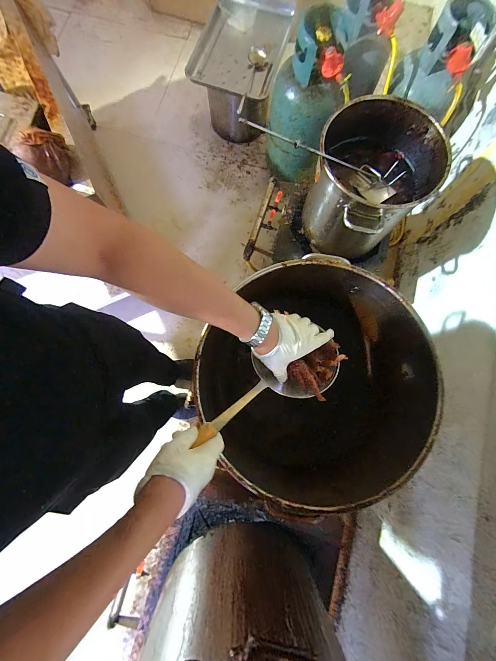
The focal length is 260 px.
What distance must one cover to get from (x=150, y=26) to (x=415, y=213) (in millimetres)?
2046

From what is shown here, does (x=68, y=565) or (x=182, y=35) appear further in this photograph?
(x=182, y=35)

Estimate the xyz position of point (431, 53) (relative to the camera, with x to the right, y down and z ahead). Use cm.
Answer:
(69.2, -104.6, 98.4)

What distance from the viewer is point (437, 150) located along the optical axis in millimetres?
766

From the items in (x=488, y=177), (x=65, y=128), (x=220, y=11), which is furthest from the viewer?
(x=220, y=11)

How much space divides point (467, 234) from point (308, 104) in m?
0.790

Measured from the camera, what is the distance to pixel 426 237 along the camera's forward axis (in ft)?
4.023

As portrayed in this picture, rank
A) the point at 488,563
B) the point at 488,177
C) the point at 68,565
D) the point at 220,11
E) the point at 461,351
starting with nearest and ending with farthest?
the point at 68,565, the point at 488,563, the point at 461,351, the point at 488,177, the point at 220,11

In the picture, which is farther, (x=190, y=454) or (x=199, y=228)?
(x=199, y=228)

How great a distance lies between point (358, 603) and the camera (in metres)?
1.014

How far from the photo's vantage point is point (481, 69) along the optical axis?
1.115 m

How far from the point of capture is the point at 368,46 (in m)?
1.031

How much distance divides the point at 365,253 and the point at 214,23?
4.300 feet

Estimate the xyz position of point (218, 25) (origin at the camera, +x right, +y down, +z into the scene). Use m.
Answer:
(-0.138, -1.421, 1.217)

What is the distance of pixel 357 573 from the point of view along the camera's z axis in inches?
42.21

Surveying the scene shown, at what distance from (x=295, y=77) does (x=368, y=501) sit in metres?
1.401

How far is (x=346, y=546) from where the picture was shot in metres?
1.181

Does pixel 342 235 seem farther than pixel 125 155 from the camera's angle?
No

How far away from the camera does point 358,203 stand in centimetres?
73.2

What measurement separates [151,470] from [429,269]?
1289mm

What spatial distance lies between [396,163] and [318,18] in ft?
1.976

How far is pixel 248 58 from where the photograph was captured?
4.026ft

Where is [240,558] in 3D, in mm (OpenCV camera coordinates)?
(-20, 567, 649)
